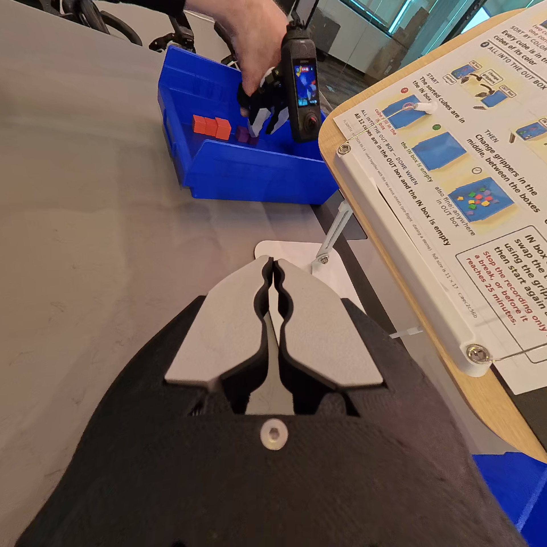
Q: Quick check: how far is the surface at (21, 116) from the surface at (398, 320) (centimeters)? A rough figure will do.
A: Looks like 62 cm.
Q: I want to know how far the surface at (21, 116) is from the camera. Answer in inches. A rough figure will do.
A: 11 in or so.
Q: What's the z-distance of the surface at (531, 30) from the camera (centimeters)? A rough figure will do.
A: It's 21 cm away.
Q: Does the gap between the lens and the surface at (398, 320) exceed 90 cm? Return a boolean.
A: false
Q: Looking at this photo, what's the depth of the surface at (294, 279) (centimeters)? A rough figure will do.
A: 11 cm from the camera.
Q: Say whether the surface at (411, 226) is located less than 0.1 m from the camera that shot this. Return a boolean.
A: false
